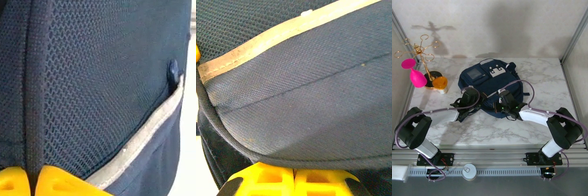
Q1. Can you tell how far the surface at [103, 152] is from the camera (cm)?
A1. 13.9 cm

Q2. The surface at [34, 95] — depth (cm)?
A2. 9.1 cm

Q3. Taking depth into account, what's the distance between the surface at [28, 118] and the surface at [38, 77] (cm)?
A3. 1.1 cm

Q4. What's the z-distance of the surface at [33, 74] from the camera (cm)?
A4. 9.0 cm

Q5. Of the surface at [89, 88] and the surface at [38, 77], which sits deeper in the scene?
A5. The surface at [89, 88]

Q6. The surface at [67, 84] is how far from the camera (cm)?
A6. 10.5 cm

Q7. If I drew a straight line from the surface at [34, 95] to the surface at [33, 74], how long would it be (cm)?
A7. 0.6 cm

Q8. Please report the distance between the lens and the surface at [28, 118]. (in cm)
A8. 9.2 cm

